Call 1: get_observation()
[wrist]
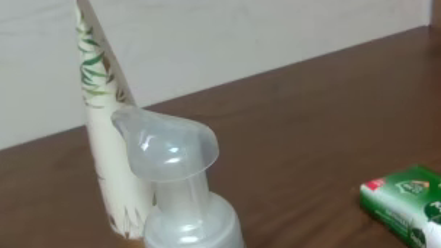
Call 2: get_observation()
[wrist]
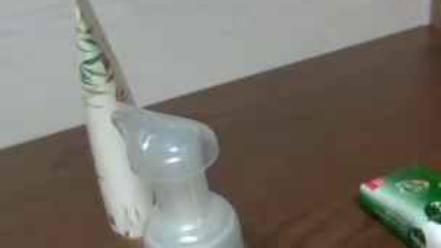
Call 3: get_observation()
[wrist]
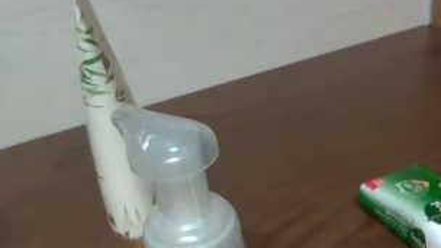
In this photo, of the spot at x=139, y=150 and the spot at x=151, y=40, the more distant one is the spot at x=151, y=40.
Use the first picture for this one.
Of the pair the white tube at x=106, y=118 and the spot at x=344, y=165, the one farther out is the spot at x=344, y=165.
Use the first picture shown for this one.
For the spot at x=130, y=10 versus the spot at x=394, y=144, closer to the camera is the spot at x=394, y=144.
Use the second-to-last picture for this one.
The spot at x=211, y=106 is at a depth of 0.605 metres.
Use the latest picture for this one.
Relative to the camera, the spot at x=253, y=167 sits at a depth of 0.460 metres.
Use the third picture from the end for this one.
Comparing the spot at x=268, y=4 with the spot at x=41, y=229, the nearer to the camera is the spot at x=41, y=229.
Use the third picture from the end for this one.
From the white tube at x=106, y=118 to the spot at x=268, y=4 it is 0.402 metres.
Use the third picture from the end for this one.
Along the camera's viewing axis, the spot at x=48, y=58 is 0.566 metres out.
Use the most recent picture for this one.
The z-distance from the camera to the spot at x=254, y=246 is 0.361 metres.
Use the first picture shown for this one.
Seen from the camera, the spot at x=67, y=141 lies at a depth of 0.576 metres.
